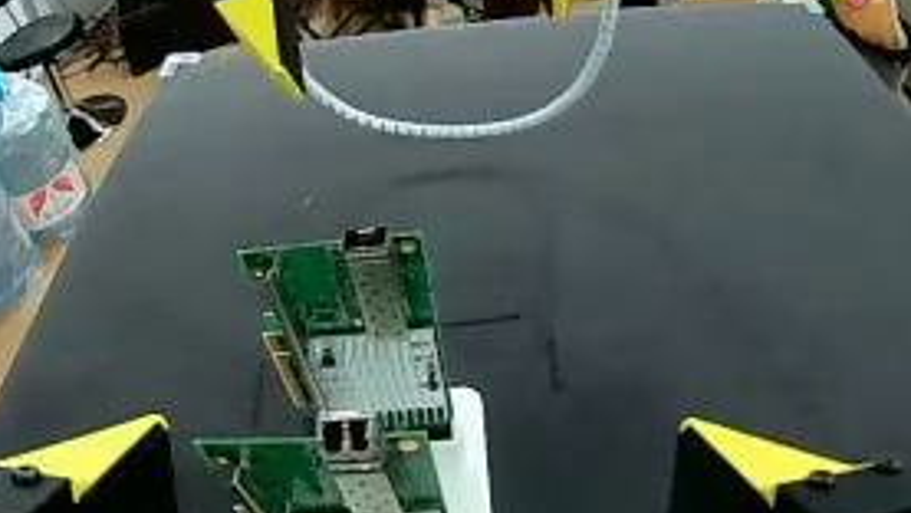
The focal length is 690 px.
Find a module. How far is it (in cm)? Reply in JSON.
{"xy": [346, 307], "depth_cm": 24.8}
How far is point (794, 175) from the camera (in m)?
0.444
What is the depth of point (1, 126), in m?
1.492
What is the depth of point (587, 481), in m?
0.299
